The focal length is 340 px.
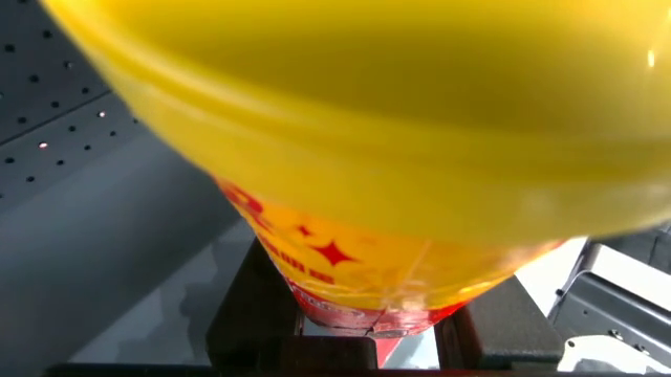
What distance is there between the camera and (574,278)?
40.4 cm

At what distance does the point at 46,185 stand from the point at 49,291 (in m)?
0.10

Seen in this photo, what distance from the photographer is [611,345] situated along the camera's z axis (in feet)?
1.13

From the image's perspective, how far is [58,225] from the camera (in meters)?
0.27

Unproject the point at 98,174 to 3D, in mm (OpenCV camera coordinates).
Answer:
(-211, -16, 299)

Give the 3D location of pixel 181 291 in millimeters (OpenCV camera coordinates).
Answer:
(-115, 74, 253)

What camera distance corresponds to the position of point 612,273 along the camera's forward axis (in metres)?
0.40

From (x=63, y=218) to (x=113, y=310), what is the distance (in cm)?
9.7

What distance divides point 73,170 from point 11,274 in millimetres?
95

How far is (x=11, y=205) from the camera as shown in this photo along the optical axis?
0.888 feet

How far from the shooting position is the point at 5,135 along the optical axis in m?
0.27

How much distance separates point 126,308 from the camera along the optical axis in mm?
238

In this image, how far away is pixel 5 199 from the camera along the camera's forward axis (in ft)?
0.88

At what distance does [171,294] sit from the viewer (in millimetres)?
251

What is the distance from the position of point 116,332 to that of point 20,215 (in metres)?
0.14

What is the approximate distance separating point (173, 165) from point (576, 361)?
430 millimetres

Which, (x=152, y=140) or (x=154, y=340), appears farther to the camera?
(x=152, y=140)

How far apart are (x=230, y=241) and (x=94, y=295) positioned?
0.10 m

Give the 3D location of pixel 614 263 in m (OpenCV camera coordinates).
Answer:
(0.332, 0.084, 0.405)
